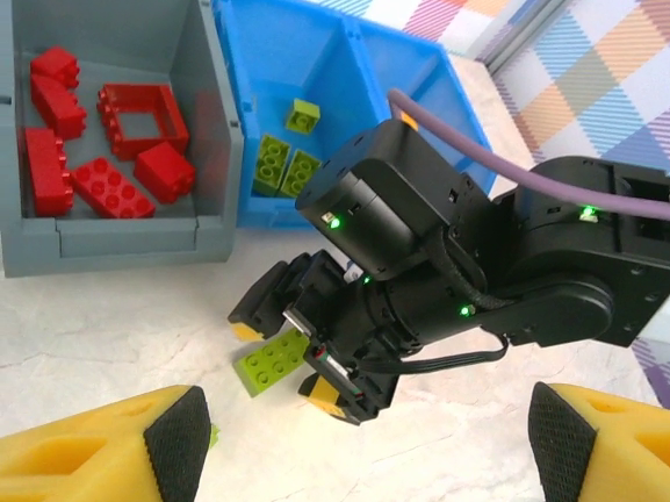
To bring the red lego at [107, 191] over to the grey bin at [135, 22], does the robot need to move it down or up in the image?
Up.
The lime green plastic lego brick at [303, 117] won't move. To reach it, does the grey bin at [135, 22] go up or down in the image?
Down.
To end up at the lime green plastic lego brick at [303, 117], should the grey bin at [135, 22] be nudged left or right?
Right.
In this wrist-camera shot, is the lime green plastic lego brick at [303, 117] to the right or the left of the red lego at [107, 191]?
Right.
